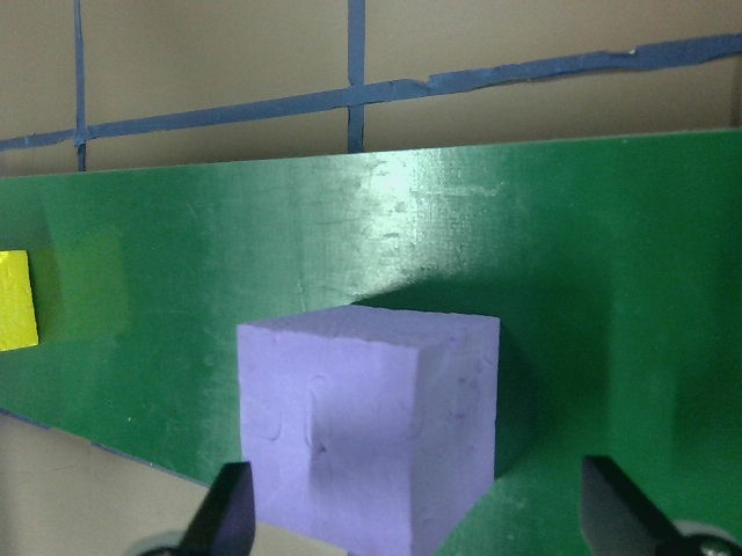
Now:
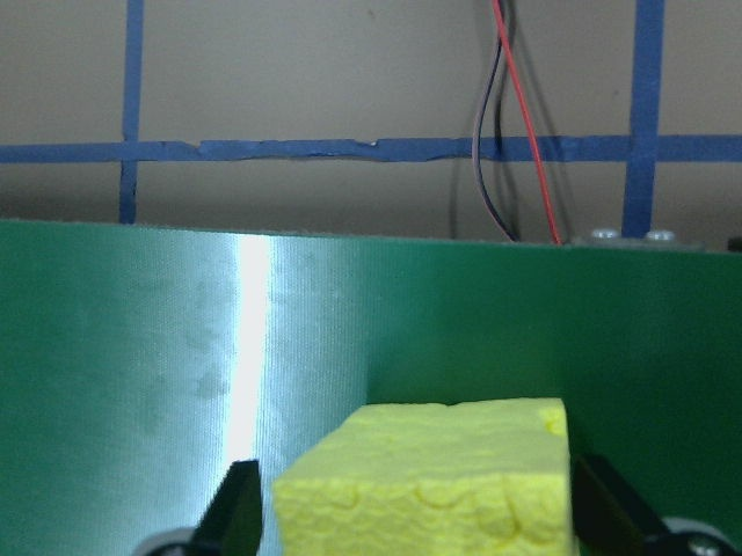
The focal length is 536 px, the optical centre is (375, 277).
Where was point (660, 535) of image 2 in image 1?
on the gripper
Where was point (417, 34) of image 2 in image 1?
out of view
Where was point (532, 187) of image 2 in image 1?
out of view
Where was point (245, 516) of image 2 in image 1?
on the gripper
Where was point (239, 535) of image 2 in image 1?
on the gripper
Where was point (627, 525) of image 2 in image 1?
on the gripper
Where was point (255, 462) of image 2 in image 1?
on the gripper
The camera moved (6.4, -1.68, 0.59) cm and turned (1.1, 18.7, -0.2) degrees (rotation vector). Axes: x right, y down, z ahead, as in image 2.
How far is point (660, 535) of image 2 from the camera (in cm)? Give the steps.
Match in image 1: it moves with the camera, so can't triangulate
Depth by eye ≈ 10.9 cm
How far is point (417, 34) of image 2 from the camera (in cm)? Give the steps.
Match in image 1: out of view, so can't triangulate
Depth by eye ≈ 22.6 cm
